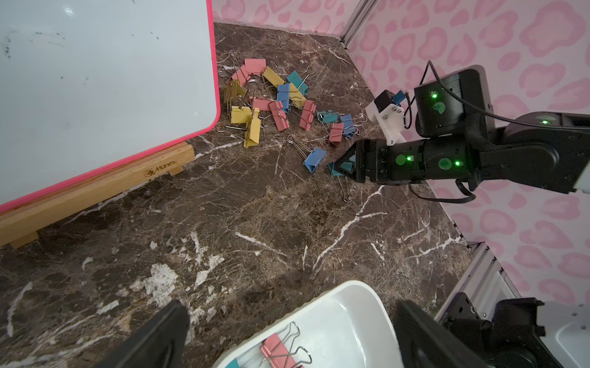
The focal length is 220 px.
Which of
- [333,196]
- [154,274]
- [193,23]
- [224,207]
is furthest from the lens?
[333,196]

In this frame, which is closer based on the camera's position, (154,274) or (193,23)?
(193,23)

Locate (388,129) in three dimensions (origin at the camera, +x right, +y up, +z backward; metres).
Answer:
(0.153, 0.083, -0.364)

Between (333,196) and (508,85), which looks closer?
(333,196)

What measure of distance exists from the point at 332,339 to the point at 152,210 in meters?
0.296

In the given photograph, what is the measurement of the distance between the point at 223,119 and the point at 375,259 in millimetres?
365

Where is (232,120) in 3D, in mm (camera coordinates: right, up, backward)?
(-109, 103, -380)

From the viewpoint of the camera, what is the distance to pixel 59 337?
19.9cm

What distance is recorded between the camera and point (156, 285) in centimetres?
24.7

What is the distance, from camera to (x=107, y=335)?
21.4 centimetres

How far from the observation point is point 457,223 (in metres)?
0.653

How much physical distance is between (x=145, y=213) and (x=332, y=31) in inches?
28.87

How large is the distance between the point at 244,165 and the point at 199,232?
12.4 centimetres

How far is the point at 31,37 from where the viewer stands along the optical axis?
0.149 meters

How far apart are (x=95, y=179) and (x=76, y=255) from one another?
82 mm

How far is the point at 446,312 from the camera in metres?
0.434

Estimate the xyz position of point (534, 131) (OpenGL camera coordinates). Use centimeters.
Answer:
(23.9, 4.9, -22.3)

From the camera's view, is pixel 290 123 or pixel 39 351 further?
pixel 290 123

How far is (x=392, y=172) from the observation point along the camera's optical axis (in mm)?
334

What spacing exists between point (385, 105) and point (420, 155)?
104mm

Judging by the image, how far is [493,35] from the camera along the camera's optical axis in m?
0.502

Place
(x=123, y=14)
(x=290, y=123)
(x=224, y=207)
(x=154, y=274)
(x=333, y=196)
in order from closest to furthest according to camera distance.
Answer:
(x=123, y=14) < (x=154, y=274) < (x=224, y=207) < (x=333, y=196) < (x=290, y=123)

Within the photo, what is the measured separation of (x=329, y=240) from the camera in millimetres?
380
